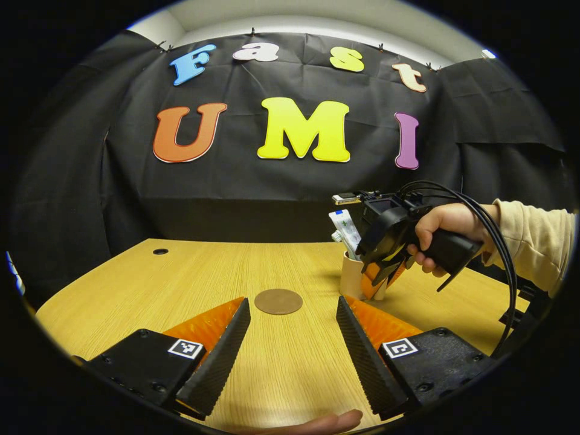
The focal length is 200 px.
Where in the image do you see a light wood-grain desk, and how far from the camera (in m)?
(286, 362), 0.176 m

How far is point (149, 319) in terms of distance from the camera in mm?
207

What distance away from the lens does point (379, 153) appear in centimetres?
68.4

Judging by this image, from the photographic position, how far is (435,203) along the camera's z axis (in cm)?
66.5

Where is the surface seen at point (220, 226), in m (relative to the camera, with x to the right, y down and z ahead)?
(-0.244, 0.034, 0.644)

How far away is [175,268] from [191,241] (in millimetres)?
233

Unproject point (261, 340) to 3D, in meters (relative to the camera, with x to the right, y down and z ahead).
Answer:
(-0.042, 0.195, 0.218)

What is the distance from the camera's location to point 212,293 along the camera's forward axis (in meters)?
0.33

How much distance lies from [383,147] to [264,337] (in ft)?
2.67

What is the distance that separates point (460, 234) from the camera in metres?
0.16

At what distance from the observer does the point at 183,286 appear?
1.110ft

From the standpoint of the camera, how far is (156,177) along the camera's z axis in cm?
56.1

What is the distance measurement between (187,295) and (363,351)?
344 mm

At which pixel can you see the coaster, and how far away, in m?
[278,301], 0.323 m

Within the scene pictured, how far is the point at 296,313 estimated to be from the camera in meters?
0.29

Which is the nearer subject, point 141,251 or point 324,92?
point 141,251

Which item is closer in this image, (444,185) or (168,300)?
(168,300)

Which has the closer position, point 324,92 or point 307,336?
point 307,336

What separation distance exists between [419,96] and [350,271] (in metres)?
0.99
